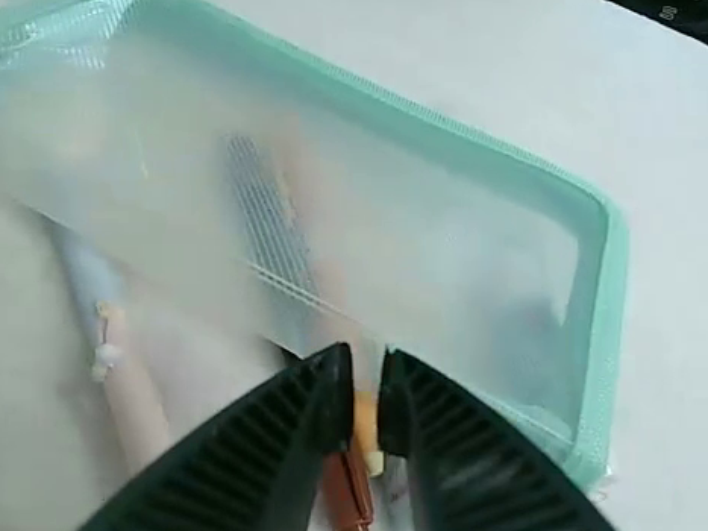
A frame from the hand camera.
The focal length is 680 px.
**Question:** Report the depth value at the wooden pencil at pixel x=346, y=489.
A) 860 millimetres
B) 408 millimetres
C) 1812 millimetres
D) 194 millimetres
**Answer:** D

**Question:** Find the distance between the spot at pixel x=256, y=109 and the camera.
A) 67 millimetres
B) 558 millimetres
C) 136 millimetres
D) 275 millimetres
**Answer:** D

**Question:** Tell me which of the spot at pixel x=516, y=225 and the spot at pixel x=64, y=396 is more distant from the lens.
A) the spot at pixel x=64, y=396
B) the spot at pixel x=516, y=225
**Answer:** B

